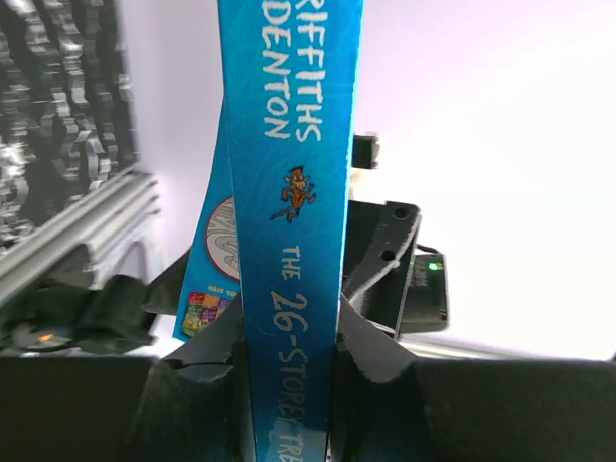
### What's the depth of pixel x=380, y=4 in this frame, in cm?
52.4

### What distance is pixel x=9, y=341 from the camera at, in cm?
42.7

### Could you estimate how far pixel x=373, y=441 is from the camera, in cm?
5.8

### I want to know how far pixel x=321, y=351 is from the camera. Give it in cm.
8.6

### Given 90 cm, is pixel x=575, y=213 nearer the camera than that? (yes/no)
Yes

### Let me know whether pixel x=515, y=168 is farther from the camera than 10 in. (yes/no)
Yes

